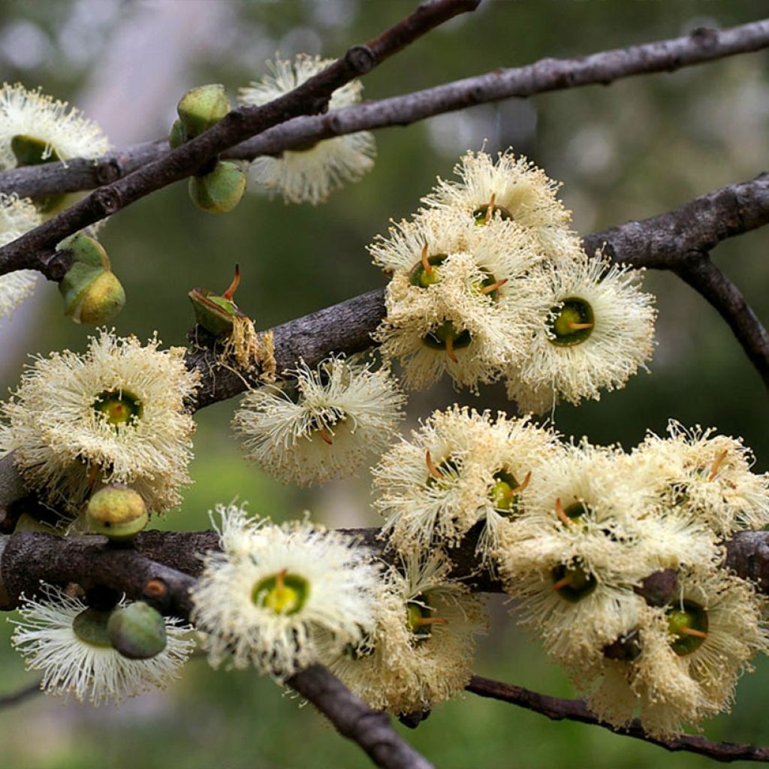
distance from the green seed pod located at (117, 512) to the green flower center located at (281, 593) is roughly 1 in
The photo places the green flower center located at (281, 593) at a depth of 7 in.
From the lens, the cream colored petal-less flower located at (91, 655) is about 8 in away.
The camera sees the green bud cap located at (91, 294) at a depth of 9 in.
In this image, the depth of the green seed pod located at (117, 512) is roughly 8 in.
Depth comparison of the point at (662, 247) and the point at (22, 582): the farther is the point at (662, 247).
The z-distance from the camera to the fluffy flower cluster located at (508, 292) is 9 in.
